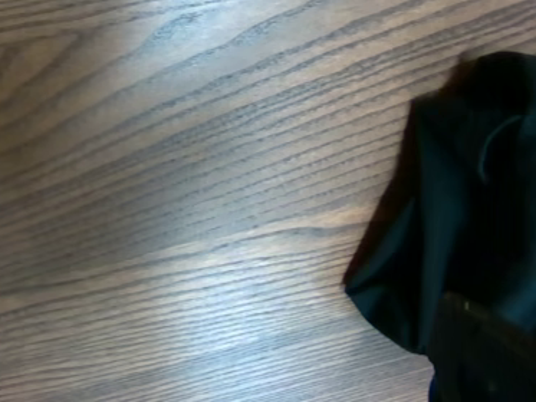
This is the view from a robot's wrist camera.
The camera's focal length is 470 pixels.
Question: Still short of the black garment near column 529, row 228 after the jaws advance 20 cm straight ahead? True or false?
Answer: False

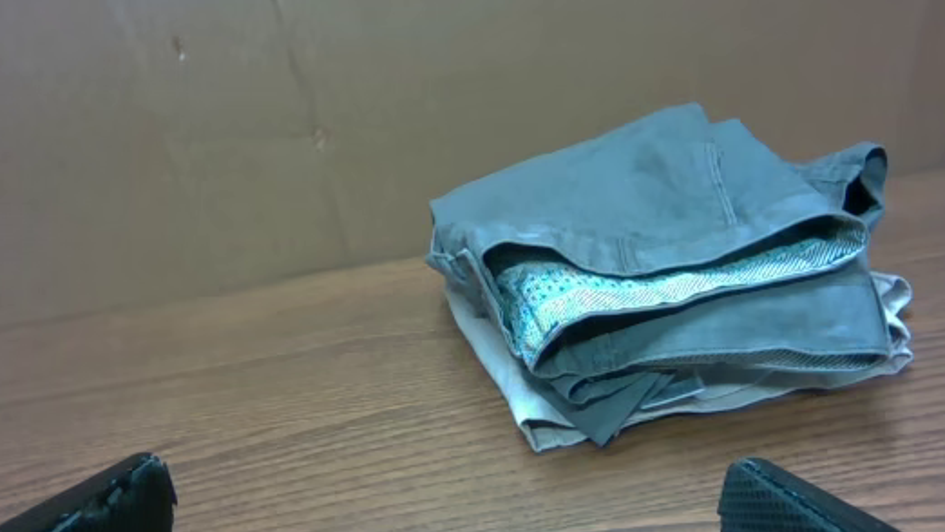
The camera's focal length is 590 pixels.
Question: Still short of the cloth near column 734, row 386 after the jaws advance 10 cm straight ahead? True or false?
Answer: True

